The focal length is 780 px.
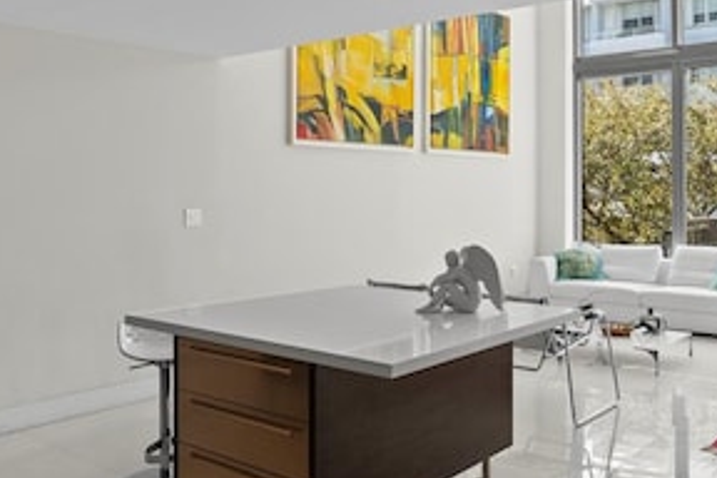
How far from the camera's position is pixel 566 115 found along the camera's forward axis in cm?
811

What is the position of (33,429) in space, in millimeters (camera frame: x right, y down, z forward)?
(-1744, 1023, 4420)

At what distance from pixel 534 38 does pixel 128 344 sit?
609 centimetres

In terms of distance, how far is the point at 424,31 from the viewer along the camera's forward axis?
677 centimetres

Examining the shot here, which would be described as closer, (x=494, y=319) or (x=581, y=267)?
(x=494, y=319)

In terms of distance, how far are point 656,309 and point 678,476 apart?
127 inches

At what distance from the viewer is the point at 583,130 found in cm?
823

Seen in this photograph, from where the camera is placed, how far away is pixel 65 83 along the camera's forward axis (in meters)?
4.50

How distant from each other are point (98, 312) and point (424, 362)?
9.98ft

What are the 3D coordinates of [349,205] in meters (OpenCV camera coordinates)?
(-0.05, -0.27, 6.12)

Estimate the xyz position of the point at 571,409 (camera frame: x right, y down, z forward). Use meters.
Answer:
(1.26, 1.00, 4.57)

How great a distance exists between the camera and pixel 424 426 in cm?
283

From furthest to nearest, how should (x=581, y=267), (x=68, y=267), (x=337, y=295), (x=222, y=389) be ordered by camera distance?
(x=581, y=267)
(x=68, y=267)
(x=337, y=295)
(x=222, y=389)

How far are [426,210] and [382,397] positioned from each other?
4.28 meters

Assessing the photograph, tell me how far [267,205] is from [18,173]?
170 cm

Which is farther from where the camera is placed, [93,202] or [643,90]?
[643,90]

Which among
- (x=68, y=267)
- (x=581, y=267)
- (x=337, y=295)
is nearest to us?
(x=337, y=295)

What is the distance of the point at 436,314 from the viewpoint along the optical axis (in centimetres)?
292

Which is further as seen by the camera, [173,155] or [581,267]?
[581,267]

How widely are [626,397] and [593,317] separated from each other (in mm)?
567

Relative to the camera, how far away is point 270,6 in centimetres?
384

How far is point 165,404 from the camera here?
3394 millimetres

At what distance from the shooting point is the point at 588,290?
6.92 meters
